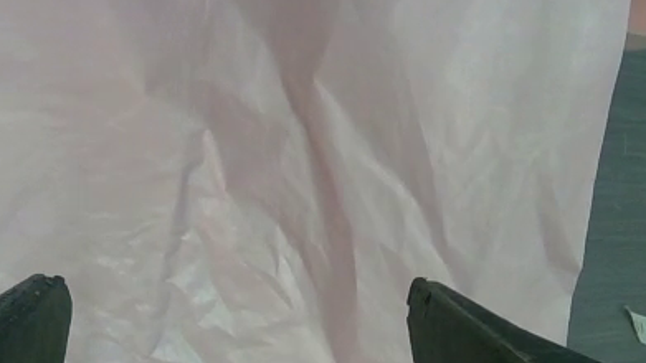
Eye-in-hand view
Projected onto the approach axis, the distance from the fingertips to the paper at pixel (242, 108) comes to 0.25 meters.
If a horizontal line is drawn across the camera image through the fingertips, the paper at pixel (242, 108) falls above it.
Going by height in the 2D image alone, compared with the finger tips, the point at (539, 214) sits higher.
